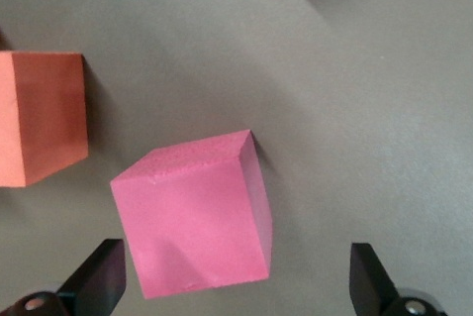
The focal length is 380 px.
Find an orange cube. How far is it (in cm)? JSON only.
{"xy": [14, 105], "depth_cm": 16.7}
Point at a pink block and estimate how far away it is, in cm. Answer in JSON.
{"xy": [192, 201], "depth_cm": 16.0}
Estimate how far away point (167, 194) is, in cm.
16.1
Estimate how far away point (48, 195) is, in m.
0.24
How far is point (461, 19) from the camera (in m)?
0.21
